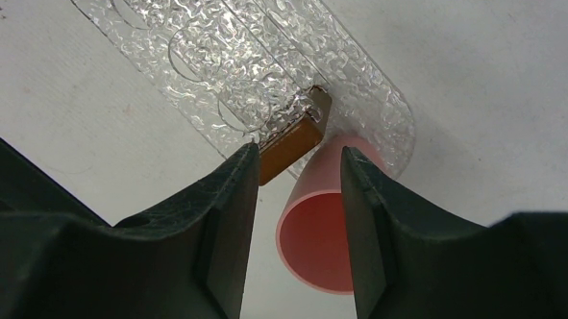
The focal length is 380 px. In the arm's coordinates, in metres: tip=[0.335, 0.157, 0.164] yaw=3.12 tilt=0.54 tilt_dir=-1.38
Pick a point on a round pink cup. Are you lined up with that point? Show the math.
Round pink cup: at (310, 233)
Going straight down, the gripper lands at: (327, 62)
Error right in the image: about -0.003 m
Error up in the image: about -0.103 m
Image right, in the arm's axes = (cos(yaw), sin(yaw)) = (cos(3.12), sin(3.12)) = (-1.000, 0.022)
Image up, in the arm's axes = (-sin(yaw), cos(yaw)) = (-0.022, -1.000)
Move = error right * image right + error up * image up = -0.003 * (-1.000, 0.022) + (-0.103) * (-0.022, -1.000) = (0.005, 0.103) m
Goal = tip + move = (0.335, 0.157) + (0.005, 0.103) = (0.340, 0.260) m
Length of the move = sqrt(0.005^2 + 0.103^2) = 0.103 m
Lined up (within 0.02 m)? 0.103 >= 0.02, so no
